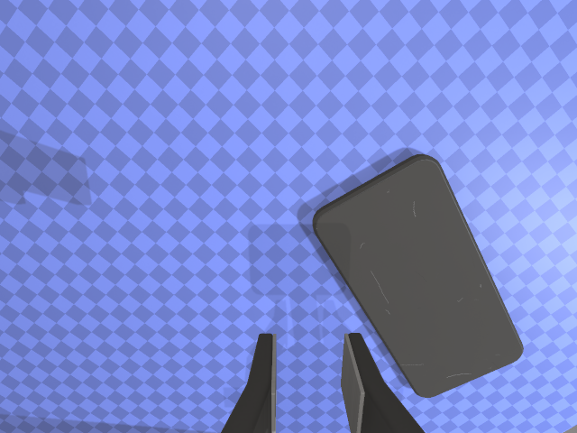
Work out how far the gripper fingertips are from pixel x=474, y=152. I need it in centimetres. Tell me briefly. About 13.6 centimetres from pixel x=474, y=152.
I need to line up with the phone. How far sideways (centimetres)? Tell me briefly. 6.8 centimetres right or so.
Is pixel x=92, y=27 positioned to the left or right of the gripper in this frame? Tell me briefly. Confirmed: left.
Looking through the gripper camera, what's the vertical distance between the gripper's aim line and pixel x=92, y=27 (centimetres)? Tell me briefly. Looks like 11.2 centimetres up.
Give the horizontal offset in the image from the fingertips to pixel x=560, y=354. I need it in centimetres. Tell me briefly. 17.0 centimetres right, approximately.
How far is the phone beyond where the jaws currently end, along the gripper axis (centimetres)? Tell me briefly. Around 7.8 centimetres to go.
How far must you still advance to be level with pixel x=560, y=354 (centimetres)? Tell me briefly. 8.6 centimetres ahead.
